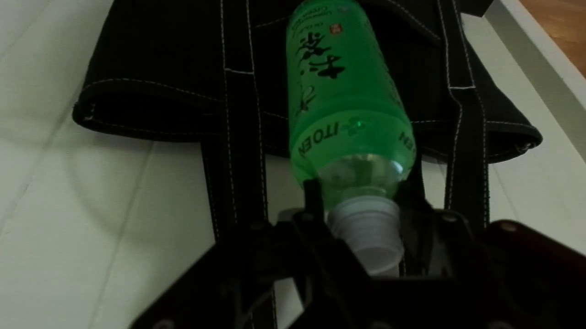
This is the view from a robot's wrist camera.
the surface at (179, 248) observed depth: 28.5 centimeters
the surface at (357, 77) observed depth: 17.6 centimeters
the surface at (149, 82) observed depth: 25.8 centimeters
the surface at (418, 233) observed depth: 13.6 centimeters
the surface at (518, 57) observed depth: 65.3 centimeters
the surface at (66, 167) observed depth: 30.6 centimeters
